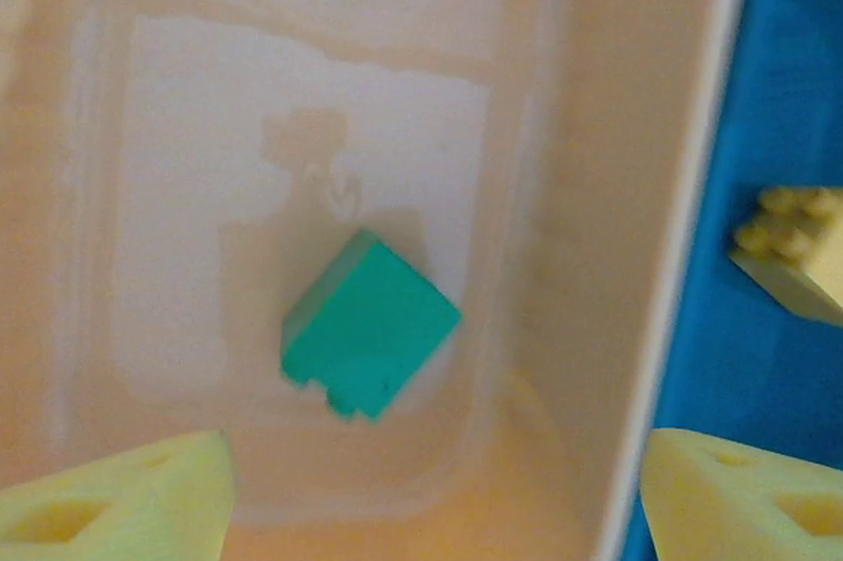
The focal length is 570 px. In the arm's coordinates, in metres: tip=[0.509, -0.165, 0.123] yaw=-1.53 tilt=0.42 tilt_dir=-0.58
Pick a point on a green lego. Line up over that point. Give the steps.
Green lego: pixel (368, 323)
Where the gripper would land: (378, 354)
Offset right in the picture ≈ -0.002 m
Offset up in the picture ≈ 0.009 m
Picture right, in the arm's axes = (cos(yaw), sin(yaw)) = (cos(-1.53), sin(-1.53)) = (0.041, -0.999)
Picture up, in the arm's axes = (-sin(yaw), cos(yaw)) = (0.999, 0.041)
Move = offset right * picture right + offset up * picture up = -0.002 * (0.041, -0.999) + 0.009 * (0.999, 0.041) = (0.009, 0.002) m
Goal = tip + move = (0.509, -0.165) + (0.009, 0.002) = (0.518, -0.163) m
Distance to move = sqrt(0.009^2 + 0.002^2) = 0.009 m
Already lined up (within 0.02 m)? 0.009 < 0.02, so yes
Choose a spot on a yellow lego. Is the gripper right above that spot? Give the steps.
Yellow lego: pixel (826, 250)
Where the gripper would land: (378, 354)
Offset right in the picture ≈ 0.140 m
Offset up in the picture ≈ 0.022 m
Picture right, in the arm's axes = (cos(yaw), sin(yaw)) = (cos(-1.53), sin(-1.53)) = (0.041, -0.999)
Picture up, in the arm's axes = (-sin(yaw), cos(yaw)) = (0.999, 0.041)
Move = offset right * picture right + offset up * picture up = 0.140 * (0.041, -0.999) + 0.022 * (0.999, 0.041) = (0.028, -0.139) m
Goal = tip + move = (0.509, -0.165) + (0.028, -0.139) = (0.537, -0.304) m
Distance to move = sqrt(0.028^2 + (-0.139)^2) = 0.142 m
Lined up (within 0.02 m)? 0.142 >= 0.02, so no
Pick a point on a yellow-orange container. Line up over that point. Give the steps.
Yellow-orange container: pixel (586, 330)
Where the gripper would land: (378, 354)
Offset right in the picture ≈ 0.056 m
Offset up in the picture ≈ 0.004 m
Picture right, in the arm's axes = (cos(yaw), sin(yaw)) = (cos(-1.53), sin(-1.53)) = (0.041, -0.999)
Picture up, in the arm's axes = (-sin(yaw), cos(yaw)) = (0.999, 0.041)
Move = offset right * picture right + offset up * picture up = 0.056 * (0.041, -0.999) + 0.004 * (0.999, 0.041) = (0.006, -0.056) m
Goal = tip + move = (0.509, -0.165) + (0.006, -0.056) = (0.515, -0.221) m
Distance to move = sqrt(0.006^2 + (-0.056)^2) = 0.056 m
Already lined up (within 0.02 m)? 0.056 >= 0.02, so no
